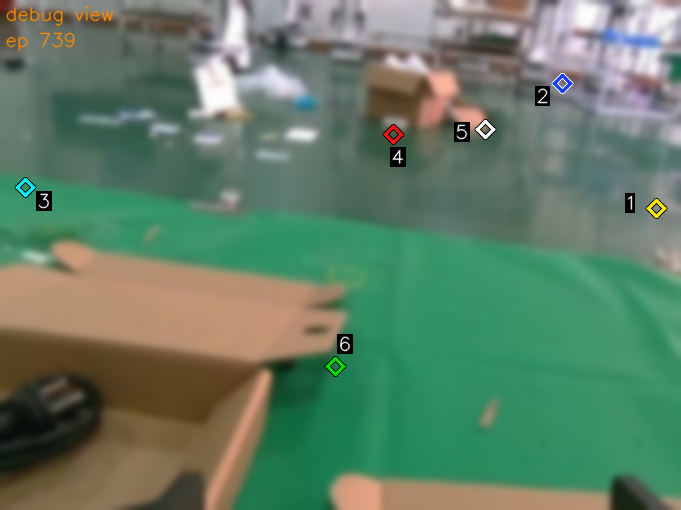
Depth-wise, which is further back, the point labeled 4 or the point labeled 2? The point labeled 2 is further.
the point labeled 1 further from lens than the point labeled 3 Yes.
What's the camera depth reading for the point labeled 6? It's roughly 48cm from the lens.
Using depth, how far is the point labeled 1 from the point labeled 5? Somewhere around 140cm.
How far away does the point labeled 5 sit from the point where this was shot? It's roughly 413cm from the lens.
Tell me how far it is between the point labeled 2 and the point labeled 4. Around 231cm.
